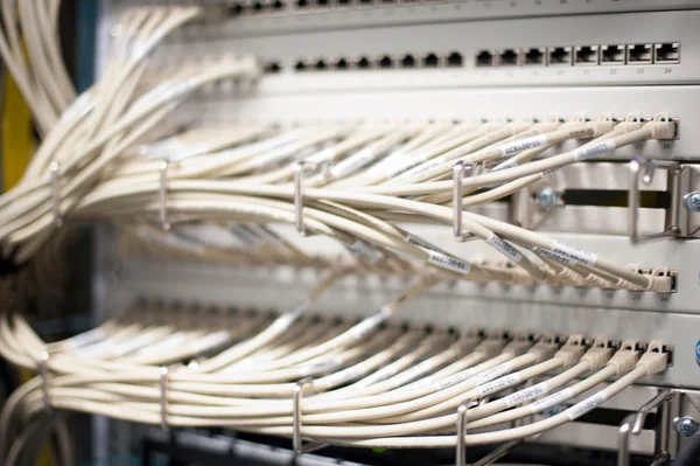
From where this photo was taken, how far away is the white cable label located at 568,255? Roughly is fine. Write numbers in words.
Sixty-two centimetres.

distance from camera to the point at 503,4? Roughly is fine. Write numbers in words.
Seventy-one centimetres.

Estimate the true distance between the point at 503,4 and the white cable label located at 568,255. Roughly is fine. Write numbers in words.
Eighteen centimetres.

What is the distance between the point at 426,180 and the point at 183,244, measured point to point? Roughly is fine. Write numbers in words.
Twenty-five centimetres.

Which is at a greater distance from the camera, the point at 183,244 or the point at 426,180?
The point at 183,244.

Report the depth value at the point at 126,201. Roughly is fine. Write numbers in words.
Seventy-four centimetres.

